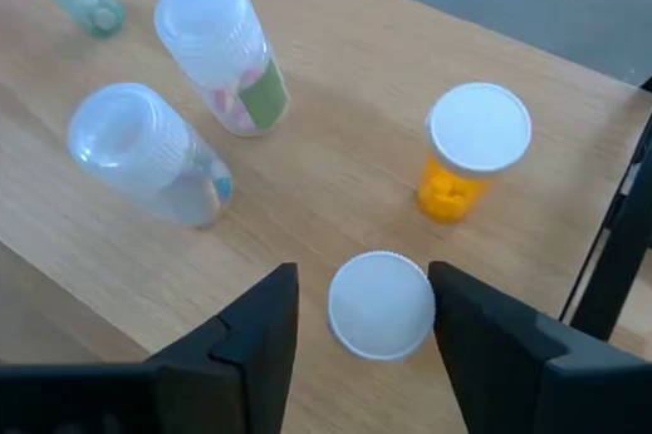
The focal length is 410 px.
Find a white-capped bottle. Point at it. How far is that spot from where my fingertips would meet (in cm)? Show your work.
Where the fingertips would meet: at (370, 278), depth ≈ 10.9 cm
White-capped bottle: at (382, 304), depth ≈ 9.5 cm
Ahead = object depth - fingertip depth = 9.5 - 10.9 = -1.4 cm
Right of the fingertips ≈ 0.1 cm
Down from the fingertips ≈ 0.4 cm
Straight-line distance = sqrt(ahead^2 + right^2 + down^2) = sqrt((-1.4)^2 + 0.1^2 + 0.4^2) = 1.5 cm
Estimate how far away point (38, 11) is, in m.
0.22
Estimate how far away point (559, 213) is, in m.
0.16
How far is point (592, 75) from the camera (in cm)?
17.4
